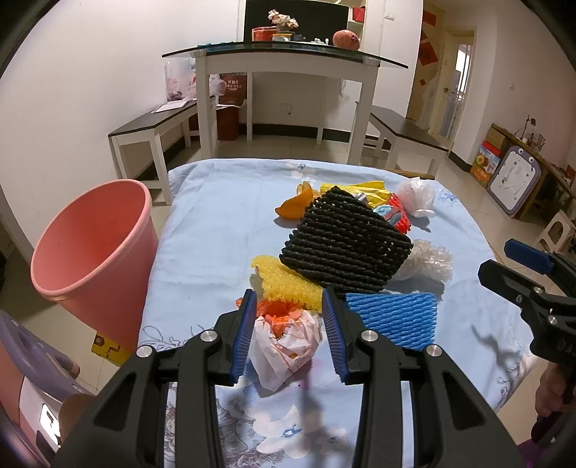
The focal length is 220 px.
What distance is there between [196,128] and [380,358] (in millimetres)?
2029

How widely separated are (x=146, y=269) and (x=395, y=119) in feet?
4.68

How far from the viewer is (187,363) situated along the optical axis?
60 millimetres

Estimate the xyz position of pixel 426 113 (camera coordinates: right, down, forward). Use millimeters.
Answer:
(2111, -1913, 2532)

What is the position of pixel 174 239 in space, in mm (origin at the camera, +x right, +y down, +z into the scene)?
(-135, 2, 236)

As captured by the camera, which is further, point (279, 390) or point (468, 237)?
point (468, 237)

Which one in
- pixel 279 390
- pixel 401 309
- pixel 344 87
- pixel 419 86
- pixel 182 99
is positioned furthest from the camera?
pixel 419 86

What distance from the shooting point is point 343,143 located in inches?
73.65

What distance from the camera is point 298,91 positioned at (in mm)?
1609

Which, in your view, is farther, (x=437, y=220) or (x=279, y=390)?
(x=437, y=220)

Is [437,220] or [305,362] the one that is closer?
[305,362]

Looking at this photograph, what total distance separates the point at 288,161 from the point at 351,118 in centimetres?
178.0

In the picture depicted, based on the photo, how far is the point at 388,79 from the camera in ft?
4.78

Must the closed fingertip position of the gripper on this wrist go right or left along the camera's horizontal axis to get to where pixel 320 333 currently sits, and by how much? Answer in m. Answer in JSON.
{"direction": "right", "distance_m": 0.024}

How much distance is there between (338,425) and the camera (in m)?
0.12

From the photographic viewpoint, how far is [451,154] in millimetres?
2243

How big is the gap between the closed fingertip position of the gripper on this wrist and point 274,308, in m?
0.03

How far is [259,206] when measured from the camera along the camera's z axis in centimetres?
30.1

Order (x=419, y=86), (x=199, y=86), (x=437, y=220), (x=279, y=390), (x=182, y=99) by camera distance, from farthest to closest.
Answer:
1. (x=419, y=86)
2. (x=182, y=99)
3. (x=199, y=86)
4. (x=437, y=220)
5. (x=279, y=390)

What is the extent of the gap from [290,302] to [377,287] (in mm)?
83

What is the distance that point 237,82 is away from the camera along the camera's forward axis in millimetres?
1424

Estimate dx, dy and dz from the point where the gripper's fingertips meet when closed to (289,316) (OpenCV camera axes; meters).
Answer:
(0.001, 0.021, 0.018)

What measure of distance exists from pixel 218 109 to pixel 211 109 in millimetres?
104

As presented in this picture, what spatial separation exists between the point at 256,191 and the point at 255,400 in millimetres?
272

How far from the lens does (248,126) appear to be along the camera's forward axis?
1.70m

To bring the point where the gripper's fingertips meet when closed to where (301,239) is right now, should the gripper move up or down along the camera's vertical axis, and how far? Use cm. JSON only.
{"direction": "up", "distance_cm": 3.3}

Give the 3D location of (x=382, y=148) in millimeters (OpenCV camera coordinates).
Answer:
(911, -874, 1919)
